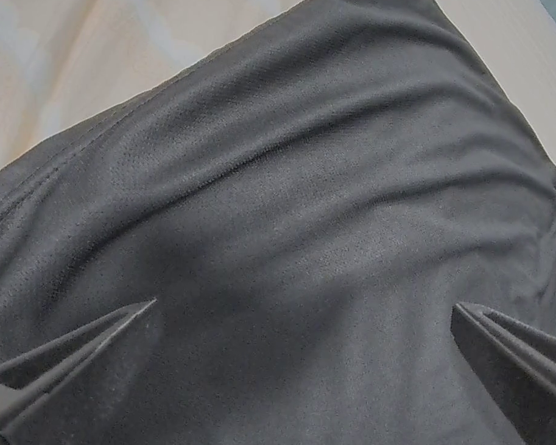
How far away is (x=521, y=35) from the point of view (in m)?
0.430

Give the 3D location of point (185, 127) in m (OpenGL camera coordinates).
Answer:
(-0.041, 0.040, -0.132)

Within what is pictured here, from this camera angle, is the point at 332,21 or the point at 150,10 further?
the point at 332,21

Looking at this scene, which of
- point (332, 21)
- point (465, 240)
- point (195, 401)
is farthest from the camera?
point (465, 240)

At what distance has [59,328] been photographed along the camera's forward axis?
0.349 feet

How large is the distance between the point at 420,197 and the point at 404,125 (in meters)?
0.051

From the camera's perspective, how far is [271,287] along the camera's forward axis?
0.470ft

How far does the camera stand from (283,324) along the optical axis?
0.143 metres

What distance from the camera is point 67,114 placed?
0.119m

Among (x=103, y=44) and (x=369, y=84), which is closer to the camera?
(x=103, y=44)

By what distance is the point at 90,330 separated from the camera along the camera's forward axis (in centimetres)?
7.9

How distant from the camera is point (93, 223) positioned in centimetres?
11.3

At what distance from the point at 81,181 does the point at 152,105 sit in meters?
0.044

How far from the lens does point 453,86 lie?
0.785 ft

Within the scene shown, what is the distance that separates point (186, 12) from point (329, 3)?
0.101 metres

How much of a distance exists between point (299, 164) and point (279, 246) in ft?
0.143

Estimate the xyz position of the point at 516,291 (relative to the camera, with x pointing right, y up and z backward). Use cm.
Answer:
(19.9, -6.7, -22.9)

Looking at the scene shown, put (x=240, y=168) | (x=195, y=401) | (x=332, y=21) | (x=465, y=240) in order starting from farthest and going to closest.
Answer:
(x=465, y=240), (x=332, y=21), (x=240, y=168), (x=195, y=401)

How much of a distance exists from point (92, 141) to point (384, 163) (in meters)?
0.158

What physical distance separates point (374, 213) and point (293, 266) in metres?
0.061

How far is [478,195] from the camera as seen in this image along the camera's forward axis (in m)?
0.228

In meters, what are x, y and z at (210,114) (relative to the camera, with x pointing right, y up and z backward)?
(-0.032, 0.049, -0.139)

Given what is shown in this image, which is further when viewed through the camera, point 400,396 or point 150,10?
point 400,396
